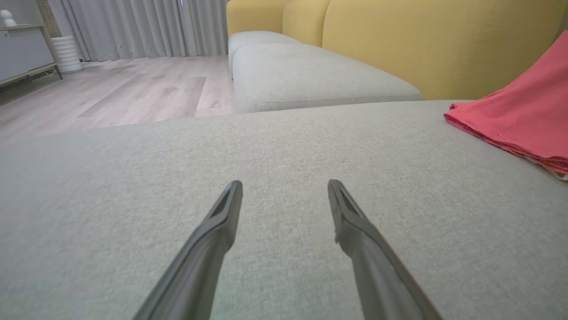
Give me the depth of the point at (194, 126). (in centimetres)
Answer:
around 32 centimetres
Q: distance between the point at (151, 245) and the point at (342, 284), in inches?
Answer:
around 5 inches
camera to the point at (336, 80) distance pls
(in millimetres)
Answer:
around 620 millimetres
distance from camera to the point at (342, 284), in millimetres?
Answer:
around 132 millimetres
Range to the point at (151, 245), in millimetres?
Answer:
around 148 millimetres
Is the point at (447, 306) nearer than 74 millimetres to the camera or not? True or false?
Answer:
false
